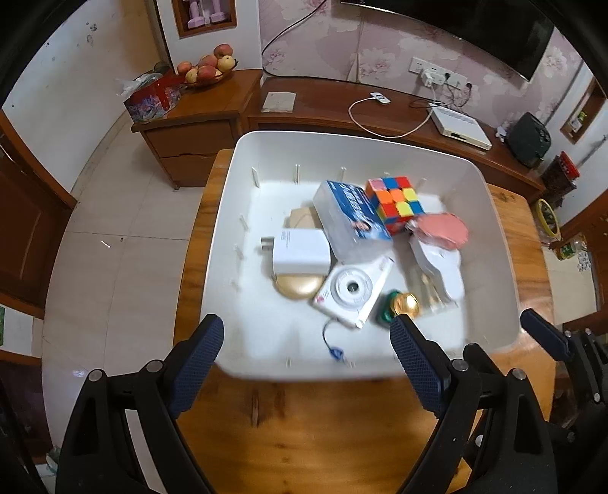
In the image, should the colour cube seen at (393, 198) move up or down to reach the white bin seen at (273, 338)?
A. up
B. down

B

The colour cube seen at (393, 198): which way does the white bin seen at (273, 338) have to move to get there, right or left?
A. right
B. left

A

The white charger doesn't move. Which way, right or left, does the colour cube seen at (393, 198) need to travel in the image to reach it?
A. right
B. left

B

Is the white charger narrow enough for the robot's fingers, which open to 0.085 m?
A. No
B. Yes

B

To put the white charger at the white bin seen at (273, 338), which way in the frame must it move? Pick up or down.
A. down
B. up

A

